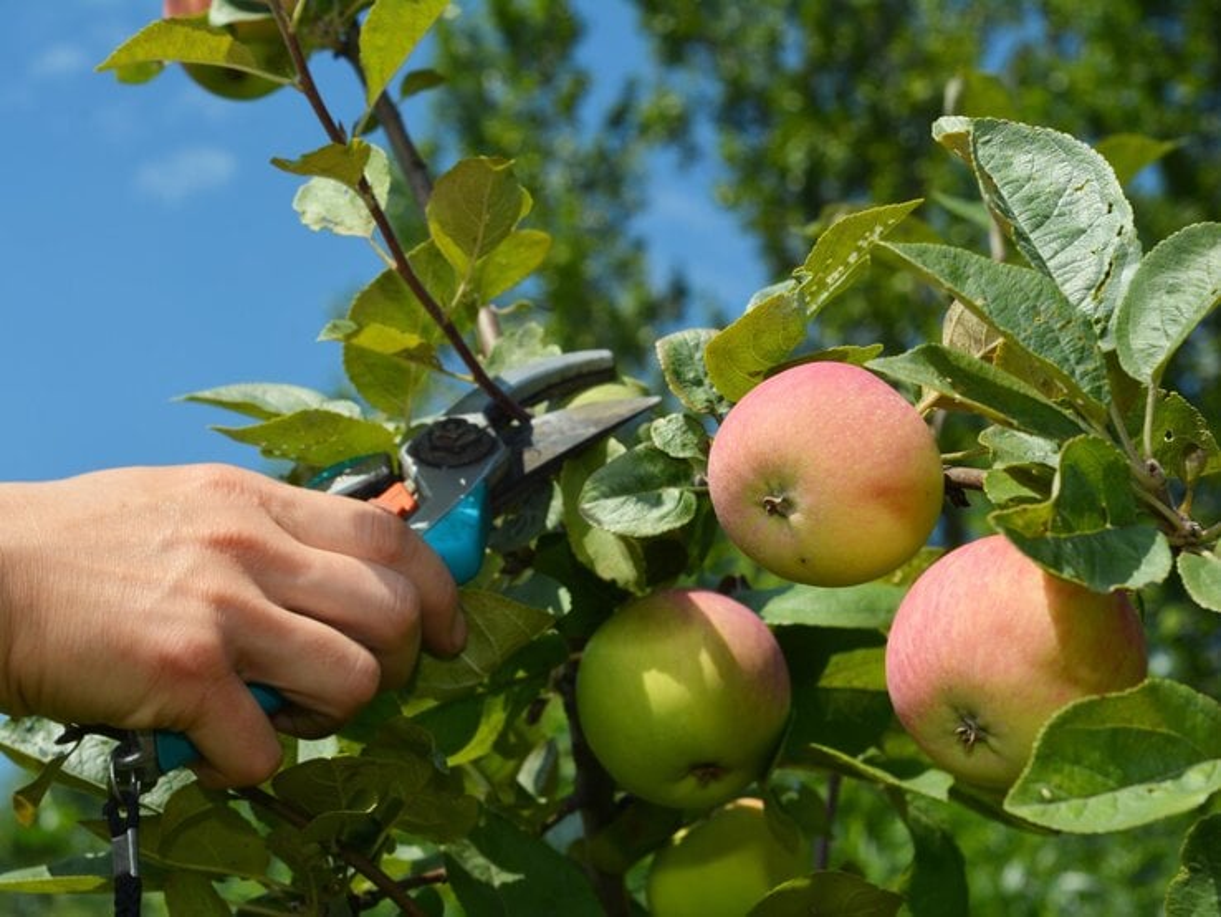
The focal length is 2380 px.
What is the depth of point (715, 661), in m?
0.796
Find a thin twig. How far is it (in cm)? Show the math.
Location: (341, 851)
Edge pixels: (234, 790), (426, 914)
Size in the image = √((426 - 234)² + (914 - 790)²) = 229 px
Actual size ≈ 7.4 cm
Distance from the camera = focal length · actual size / size in the image = 2380 · 7.4 / 229 = 76.9 cm
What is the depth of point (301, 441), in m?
0.864
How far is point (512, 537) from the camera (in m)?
0.868
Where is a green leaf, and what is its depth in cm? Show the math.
Location: (1019, 313)
Edge pixels: (889, 245), (1109, 388)
Size in the image = √((1109 - 889)² + (388 - 245)²) = 262 px
Actual size ≈ 7.2 cm
Distance from the camera = focal length · actual size / size in the image = 2380 · 7.2 / 262 = 65.4 cm
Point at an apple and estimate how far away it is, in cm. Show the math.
Location: (1001, 657)
Edge pixels: (895, 704), (1127, 601)
Size in the image = √((1127 - 895)² + (704 - 601)²) = 254 px
Actual size ≈ 7.0 cm
Distance from the camera = focal length · actual size / size in the image = 2380 · 7.0 / 254 = 65.6 cm
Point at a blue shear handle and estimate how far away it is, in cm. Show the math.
Location: (439, 538)
Edge pixels: (158, 767), (485, 515)
Size in the image = √((485 - 158)² + (767 - 515)²) = 413 px
Actual size ≈ 14.2 cm
Distance from the camera = focal length · actual size / size in the image = 2380 · 14.2 / 413 = 81.8 cm
